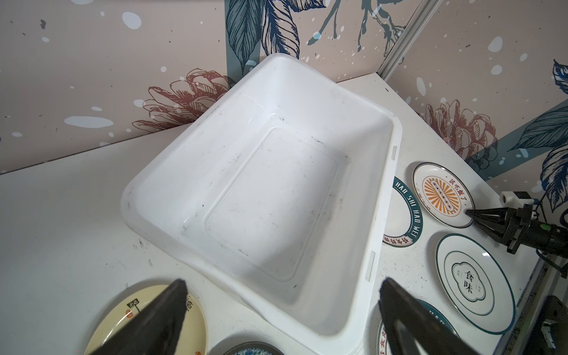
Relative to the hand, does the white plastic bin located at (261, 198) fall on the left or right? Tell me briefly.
From what I can see, left.
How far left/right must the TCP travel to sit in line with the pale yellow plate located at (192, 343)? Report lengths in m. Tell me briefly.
That's 0.130 m to the left.
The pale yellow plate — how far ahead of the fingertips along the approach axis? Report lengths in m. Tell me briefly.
0.096 m from the fingertips.
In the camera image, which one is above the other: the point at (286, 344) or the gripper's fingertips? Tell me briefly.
The gripper's fingertips appear above the point at (286, 344) in the camera image.
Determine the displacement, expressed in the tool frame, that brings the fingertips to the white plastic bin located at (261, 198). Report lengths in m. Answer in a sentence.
Move the gripper 0.040 m to the left, 0.144 m down and 0.290 m forward.
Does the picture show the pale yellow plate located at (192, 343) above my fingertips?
No.
